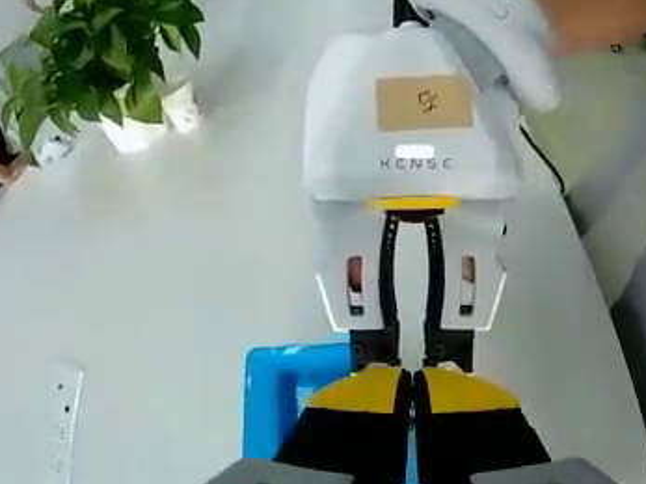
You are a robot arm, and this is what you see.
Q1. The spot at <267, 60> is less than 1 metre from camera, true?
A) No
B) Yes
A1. B) Yes

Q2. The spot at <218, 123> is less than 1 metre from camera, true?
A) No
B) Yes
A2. B) Yes

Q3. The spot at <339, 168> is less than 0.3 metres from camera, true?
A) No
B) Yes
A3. B) Yes

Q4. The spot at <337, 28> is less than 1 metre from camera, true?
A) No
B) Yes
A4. B) Yes

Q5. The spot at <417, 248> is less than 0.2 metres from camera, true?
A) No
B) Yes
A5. A) No

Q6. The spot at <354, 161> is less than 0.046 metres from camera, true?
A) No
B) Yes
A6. A) No

